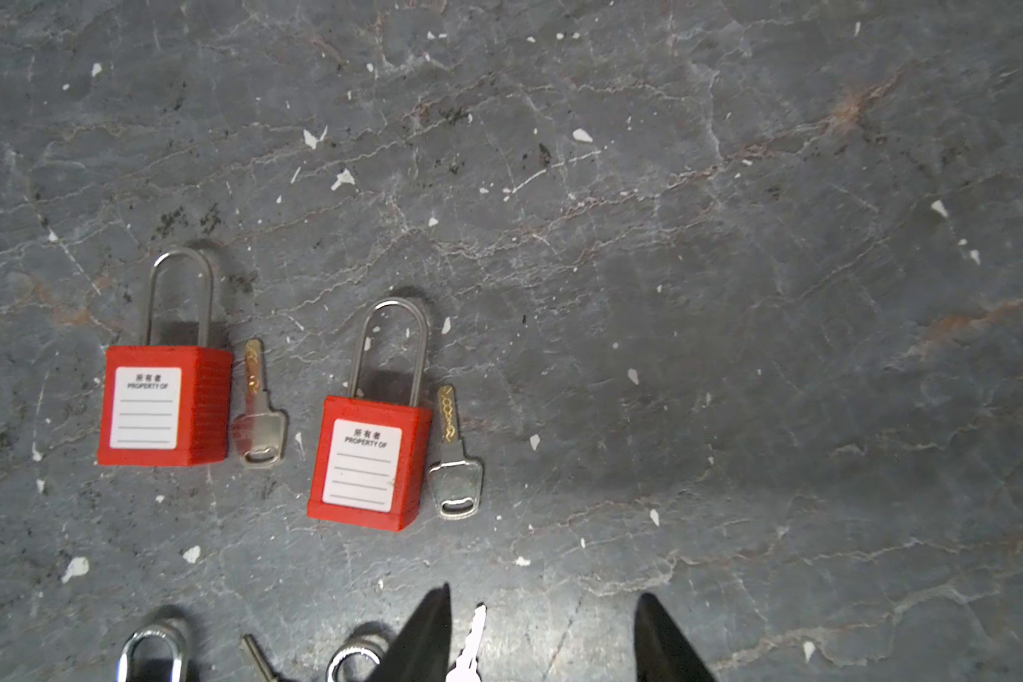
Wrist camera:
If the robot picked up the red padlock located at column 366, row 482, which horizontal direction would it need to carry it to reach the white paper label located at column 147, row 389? Left
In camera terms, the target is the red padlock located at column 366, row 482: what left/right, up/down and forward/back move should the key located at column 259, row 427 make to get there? 5.5 cm right / 1.7 cm down / 2.1 cm back
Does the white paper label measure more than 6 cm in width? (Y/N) N
